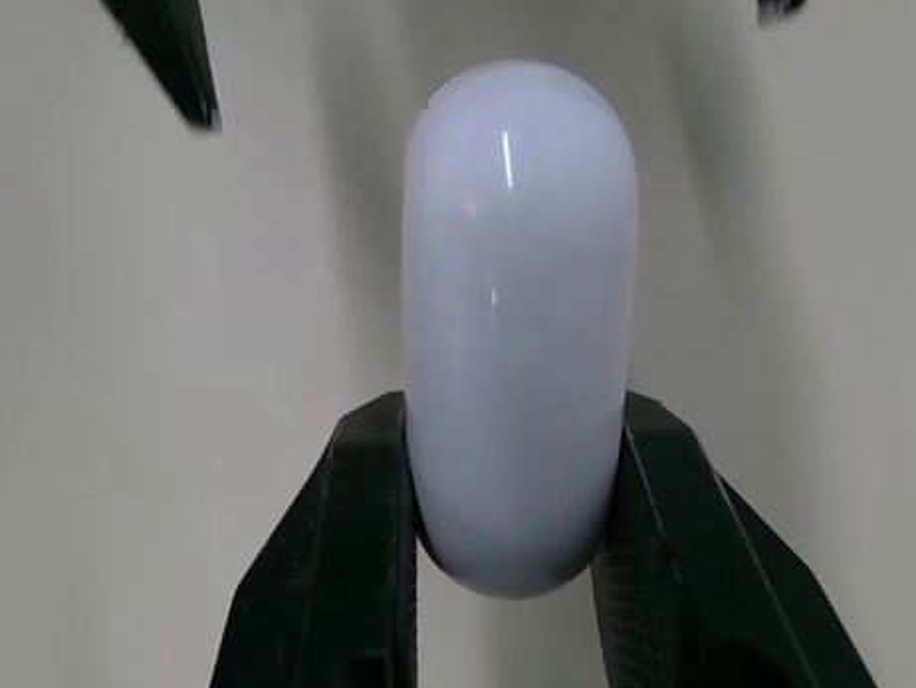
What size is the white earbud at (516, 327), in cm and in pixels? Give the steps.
Physical size ~ 5.0 cm
Endpoints: (504, 593), (528, 64)
Size in pixels = sqrt((528 - 504)**2 + (593 - 64)**2) = 530 px
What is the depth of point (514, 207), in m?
0.066
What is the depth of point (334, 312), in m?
0.184
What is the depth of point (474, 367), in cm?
6.9
